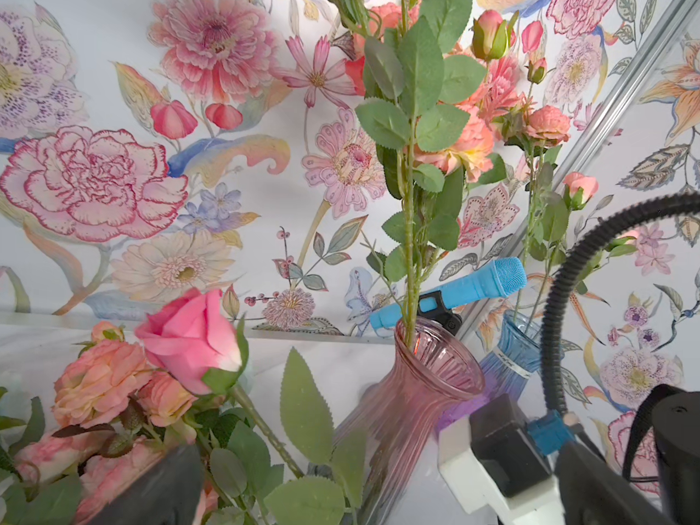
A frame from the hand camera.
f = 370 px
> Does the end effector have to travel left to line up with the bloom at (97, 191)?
yes
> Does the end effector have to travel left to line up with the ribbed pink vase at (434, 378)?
no
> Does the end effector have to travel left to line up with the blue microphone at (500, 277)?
no
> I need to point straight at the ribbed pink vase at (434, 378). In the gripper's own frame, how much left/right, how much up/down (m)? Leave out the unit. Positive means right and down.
(0.046, 0.136)
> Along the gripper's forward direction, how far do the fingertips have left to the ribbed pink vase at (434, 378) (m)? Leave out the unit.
0.171
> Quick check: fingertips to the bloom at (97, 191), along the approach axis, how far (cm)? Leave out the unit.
32.6
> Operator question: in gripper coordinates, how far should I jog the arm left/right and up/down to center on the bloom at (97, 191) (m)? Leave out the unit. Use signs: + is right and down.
(-0.307, 0.033)
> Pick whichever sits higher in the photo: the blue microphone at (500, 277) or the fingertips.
the blue microphone at (500, 277)
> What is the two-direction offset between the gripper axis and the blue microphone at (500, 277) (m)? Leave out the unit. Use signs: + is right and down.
(0.155, 0.148)
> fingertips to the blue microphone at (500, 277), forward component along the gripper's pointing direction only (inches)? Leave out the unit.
13.8
